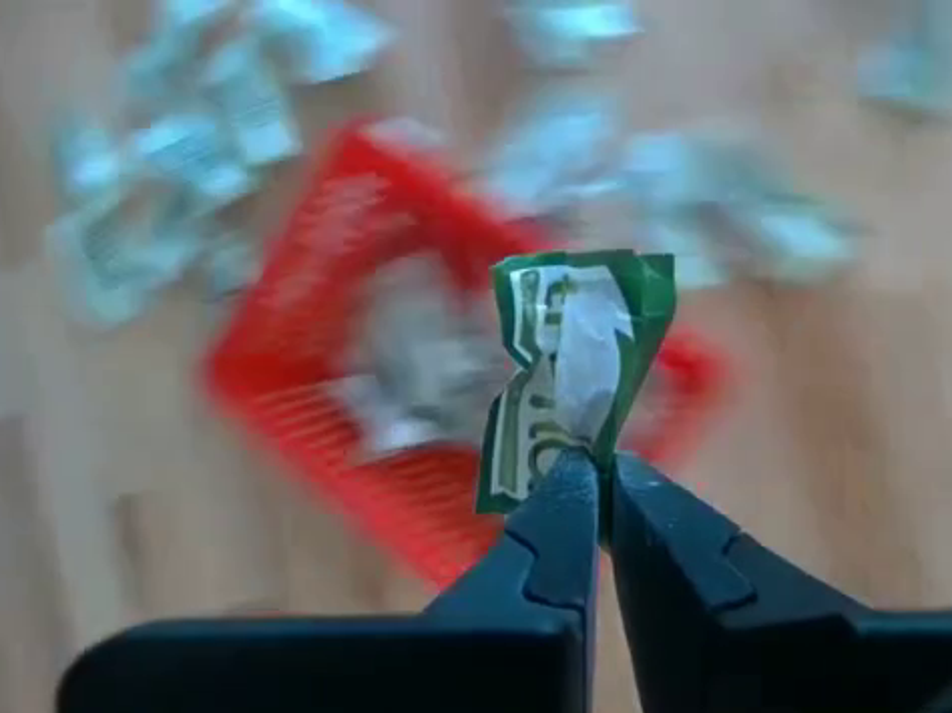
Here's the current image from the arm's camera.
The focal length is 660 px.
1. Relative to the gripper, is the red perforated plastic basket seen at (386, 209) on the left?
yep
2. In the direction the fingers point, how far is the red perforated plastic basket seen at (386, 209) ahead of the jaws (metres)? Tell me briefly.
Still 0.153m.
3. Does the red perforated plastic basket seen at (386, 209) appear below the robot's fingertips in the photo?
Nope.
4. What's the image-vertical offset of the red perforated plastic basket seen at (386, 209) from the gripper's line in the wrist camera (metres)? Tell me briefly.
0.024m up in the tool frame.
